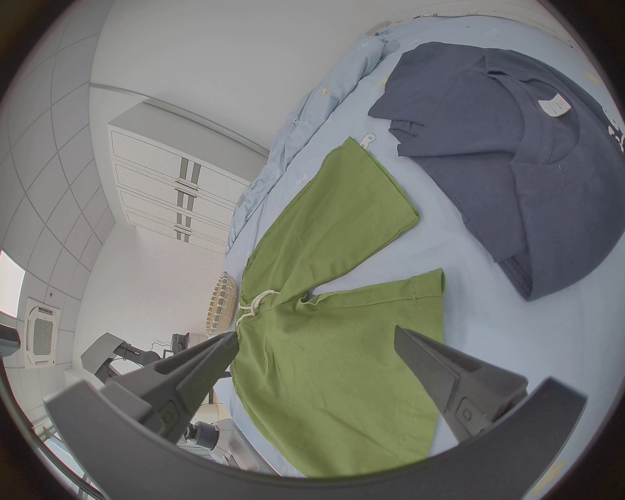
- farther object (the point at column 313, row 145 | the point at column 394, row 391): point at column 313, row 145
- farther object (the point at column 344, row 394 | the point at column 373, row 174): point at column 373, row 174
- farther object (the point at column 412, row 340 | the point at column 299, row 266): point at column 299, row 266
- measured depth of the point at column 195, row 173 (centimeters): 122
